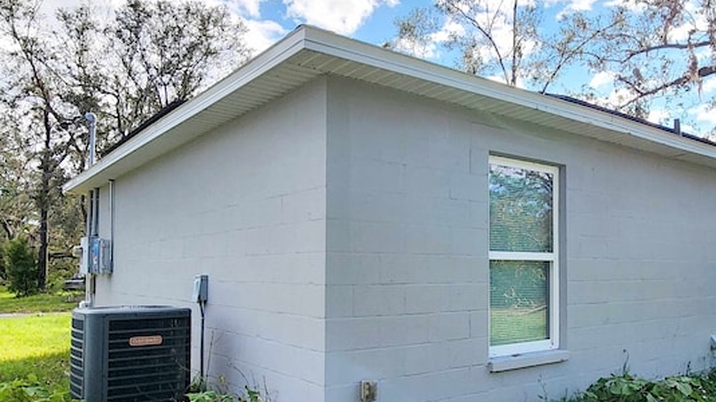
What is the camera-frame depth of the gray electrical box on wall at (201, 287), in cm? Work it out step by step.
Edge pixels: (201, 274), (200, 303)
Real size across the view ≈ 24.9 cm
Size in pixels = √((201 − 200)² + (303 − 274)²) = 29 px
Focal length ≈ 560 px
Distance from the camera = focal length × real size ÷ size in pixels = 560 × 24.9 ÷ 29 = 480.8 cm
